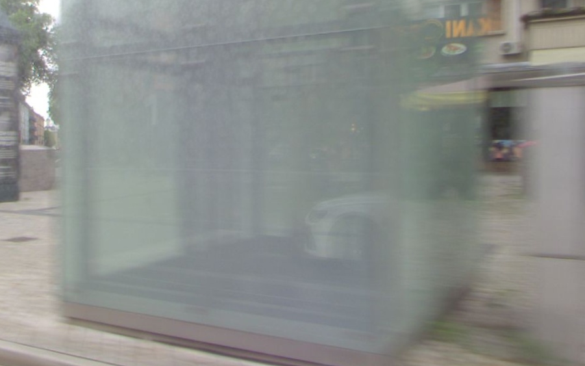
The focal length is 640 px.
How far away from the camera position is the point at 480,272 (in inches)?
273

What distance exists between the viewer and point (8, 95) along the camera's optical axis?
15843mm

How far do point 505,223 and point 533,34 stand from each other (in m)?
12.6

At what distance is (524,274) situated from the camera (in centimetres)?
797

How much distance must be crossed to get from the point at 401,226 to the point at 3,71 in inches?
571

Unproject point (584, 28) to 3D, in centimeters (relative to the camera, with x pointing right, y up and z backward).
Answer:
(933, 483, -2180)

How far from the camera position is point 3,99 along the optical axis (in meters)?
15.8

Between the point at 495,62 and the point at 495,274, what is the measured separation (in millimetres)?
18075

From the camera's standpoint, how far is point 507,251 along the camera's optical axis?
373 inches

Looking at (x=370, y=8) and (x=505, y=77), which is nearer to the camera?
(x=370, y=8)

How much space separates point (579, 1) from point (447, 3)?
20.4 metres

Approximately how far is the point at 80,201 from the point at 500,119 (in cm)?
2638

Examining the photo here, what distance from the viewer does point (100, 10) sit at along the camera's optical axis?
488 cm

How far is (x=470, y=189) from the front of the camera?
15.4m

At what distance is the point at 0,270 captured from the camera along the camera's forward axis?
744cm

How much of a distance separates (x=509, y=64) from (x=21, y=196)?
17573 millimetres

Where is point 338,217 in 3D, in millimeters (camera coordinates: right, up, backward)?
(275, -203, -4094)

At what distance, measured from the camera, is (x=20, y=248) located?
9.49 meters

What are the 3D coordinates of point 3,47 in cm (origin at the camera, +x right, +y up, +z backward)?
(-751, 337, -1568)

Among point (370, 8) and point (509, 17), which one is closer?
point (370, 8)
